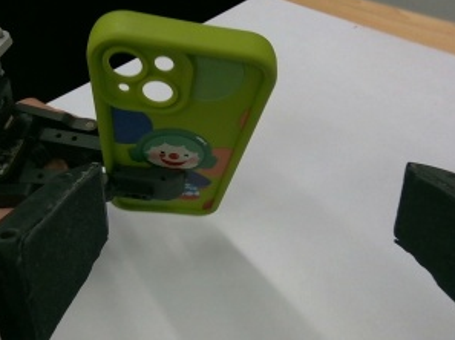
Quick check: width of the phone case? The span of the phone case from edge to edge is 7.5 centimetres.
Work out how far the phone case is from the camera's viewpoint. In this image, the depth of the phone case is roughly 15.1 centimetres.
